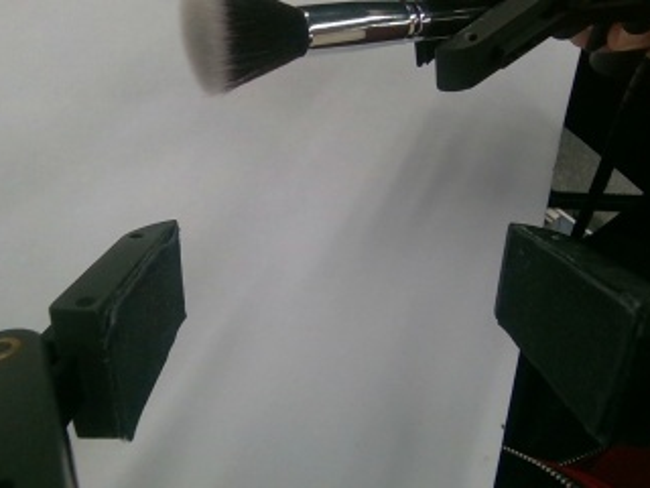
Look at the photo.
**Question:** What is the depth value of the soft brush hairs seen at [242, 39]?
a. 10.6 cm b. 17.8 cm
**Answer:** a

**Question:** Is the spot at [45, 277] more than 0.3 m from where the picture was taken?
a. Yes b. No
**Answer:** b

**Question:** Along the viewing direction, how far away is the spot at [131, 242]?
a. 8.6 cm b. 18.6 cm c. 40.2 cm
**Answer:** a

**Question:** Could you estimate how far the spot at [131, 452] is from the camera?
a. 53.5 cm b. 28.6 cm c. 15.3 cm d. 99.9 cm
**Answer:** c

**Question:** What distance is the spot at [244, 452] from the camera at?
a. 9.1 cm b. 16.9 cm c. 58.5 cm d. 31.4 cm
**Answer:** b

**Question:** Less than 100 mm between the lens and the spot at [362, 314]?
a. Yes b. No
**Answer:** b

